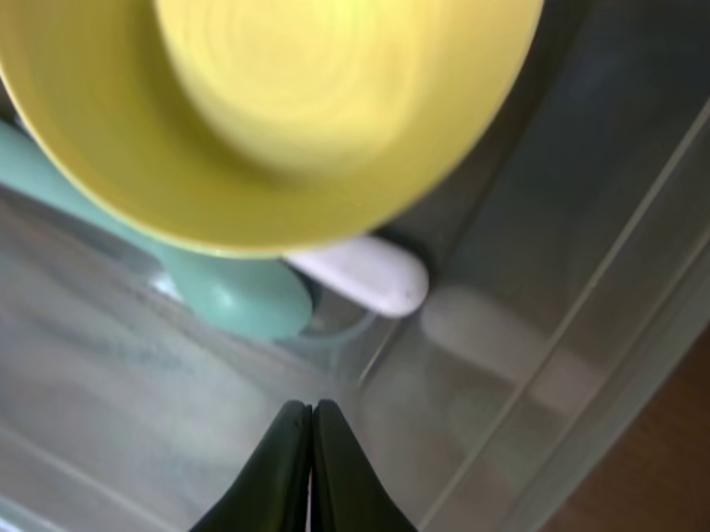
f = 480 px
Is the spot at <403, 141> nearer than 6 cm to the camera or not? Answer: no
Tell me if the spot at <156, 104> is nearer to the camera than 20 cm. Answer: yes
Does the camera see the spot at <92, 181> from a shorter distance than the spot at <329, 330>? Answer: yes
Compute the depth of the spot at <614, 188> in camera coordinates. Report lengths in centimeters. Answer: 16.4 cm
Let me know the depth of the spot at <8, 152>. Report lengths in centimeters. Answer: 16.8 cm
